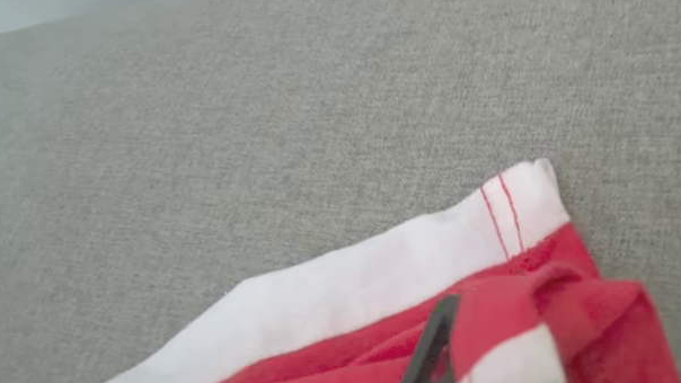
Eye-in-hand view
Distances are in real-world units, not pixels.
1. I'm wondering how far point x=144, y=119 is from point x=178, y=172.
approximately 44 millimetres
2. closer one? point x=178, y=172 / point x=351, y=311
point x=351, y=311
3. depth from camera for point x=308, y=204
approximately 189 millimetres
